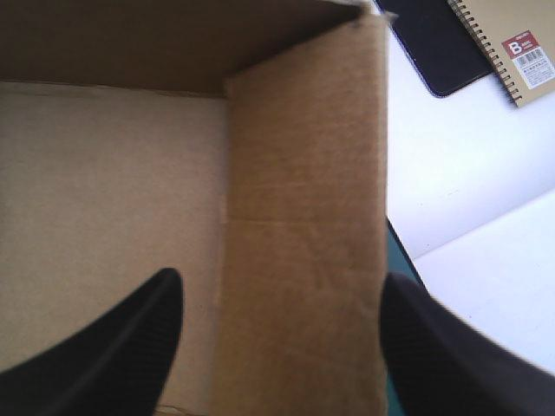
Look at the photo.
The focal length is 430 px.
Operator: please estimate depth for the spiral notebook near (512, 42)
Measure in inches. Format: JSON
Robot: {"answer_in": 14.8}
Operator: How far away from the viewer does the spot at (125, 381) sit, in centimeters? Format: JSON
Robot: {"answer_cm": 8.2}
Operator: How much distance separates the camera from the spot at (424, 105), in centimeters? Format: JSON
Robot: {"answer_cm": 37.4}
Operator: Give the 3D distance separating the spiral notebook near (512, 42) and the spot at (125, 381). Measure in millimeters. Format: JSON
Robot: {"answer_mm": 408}
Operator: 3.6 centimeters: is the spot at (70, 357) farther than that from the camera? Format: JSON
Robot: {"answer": true}
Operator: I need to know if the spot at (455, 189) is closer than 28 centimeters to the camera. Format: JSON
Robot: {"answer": false}
